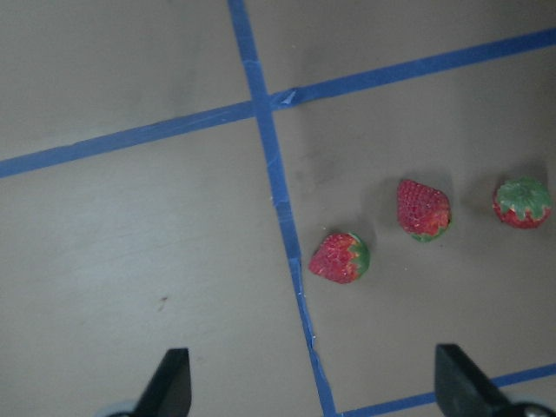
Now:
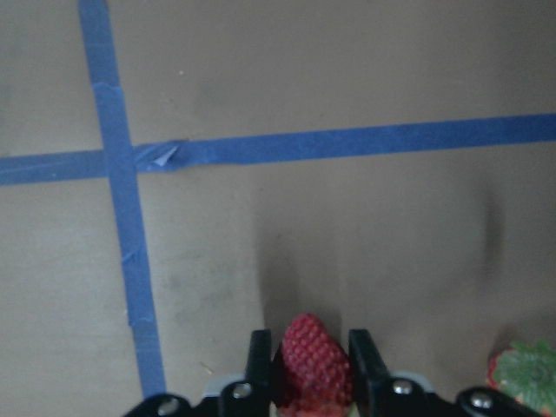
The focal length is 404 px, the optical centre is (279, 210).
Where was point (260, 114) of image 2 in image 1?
[341, 64]
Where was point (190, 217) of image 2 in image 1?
[306, 133]
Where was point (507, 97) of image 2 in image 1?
[486, 31]
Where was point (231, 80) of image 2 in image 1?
[322, 46]
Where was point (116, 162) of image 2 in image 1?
[260, 106]
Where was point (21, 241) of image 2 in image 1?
[207, 163]
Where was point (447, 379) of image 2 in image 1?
[469, 212]
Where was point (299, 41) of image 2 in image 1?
[360, 16]
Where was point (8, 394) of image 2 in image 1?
[206, 260]
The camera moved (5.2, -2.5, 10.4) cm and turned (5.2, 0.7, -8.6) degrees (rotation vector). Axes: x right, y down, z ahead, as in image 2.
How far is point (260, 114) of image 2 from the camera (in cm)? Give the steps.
In image 1: (341, 64)
Lens distortion: small
Corrected for the turn = (341, 64) rotated by (-5.2, -0.7, 8.6) degrees = (352, 114)
Disparity in x = 352 − 260 = 92 px
Pixels from centre = 352 − 279 = 73 px
Depth = (focal length × move right − pixels from centre × move ahead) / disparity = (404 × 5.2 − 73 × 10.4) / 92 = (2100.8 − 759.2) / 92 = 1341.6 / 92 = 14.6 cm
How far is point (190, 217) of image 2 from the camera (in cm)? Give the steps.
In image 1: (306, 133)
Lens distortion: small
Corrected for the turn = (306, 133) rotated by (-5.2, -0.7, 8.6) degrees = (309, 175)
Disparity in x = 309 − 190 = 119 px
Pixels from centre = 309 − 279 = 30 px
Depth = (focal length × move right − pixels from centre × move ahead) / disparity = (404 × 5.2 − 30 × 10.4) / 119 = (2100.8 − 312) / 119 = 1788.8 / 119 = 15.0 cm
